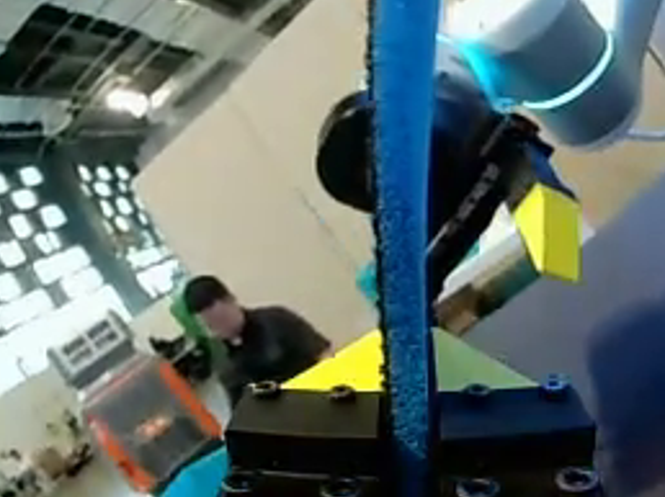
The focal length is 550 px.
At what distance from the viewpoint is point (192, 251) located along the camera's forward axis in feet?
8.936

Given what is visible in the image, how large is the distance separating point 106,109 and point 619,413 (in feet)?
27.992

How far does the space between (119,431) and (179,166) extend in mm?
1861

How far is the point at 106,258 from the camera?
791.4 cm

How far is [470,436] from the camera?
0.246ft

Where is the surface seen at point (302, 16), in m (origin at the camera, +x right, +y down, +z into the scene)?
(-0.148, -0.997, 2.221)

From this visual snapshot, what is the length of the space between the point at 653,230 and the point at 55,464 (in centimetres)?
820.4

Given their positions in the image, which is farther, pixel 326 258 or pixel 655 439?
pixel 326 258

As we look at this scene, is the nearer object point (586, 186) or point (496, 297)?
point (496, 297)

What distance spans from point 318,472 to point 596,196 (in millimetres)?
2156

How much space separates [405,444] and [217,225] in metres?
2.627

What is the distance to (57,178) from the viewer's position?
7.962 meters

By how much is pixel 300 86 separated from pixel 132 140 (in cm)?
669.7

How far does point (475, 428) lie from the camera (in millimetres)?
77

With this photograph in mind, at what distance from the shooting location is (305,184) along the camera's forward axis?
2.444 meters

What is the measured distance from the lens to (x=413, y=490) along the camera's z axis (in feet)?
0.279

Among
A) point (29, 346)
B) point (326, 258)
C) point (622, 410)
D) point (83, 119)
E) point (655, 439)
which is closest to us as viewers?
point (655, 439)

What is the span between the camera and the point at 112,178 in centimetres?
804.3

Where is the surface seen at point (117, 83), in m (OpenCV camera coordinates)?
(-3.349, -2.326, 7.602)

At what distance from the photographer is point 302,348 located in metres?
2.060

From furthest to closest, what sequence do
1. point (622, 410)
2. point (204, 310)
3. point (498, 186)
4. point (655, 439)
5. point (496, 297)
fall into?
point (204, 310)
point (496, 297)
point (622, 410)
point (655, 439)
point (498, 186)

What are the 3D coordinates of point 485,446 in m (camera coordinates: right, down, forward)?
(0.021, 0.030, 0.075)

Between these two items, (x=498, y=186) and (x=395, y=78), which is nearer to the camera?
(x=395, y=78)
